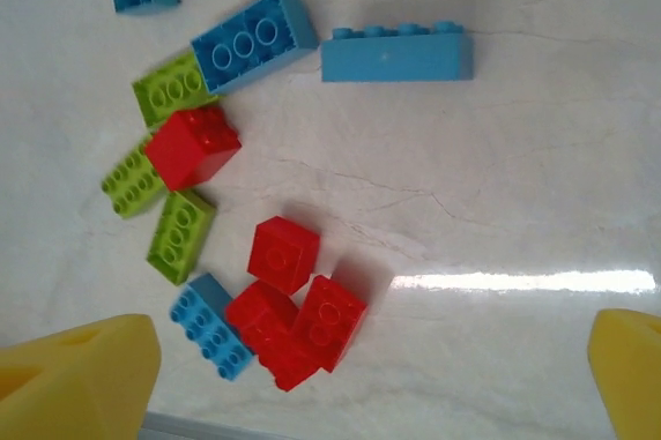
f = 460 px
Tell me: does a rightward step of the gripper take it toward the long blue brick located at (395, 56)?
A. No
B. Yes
B
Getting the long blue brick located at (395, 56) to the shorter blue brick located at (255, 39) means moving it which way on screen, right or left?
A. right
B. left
B
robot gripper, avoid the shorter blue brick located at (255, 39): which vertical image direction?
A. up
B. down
B
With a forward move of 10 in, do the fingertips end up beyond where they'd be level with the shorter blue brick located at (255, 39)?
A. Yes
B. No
A
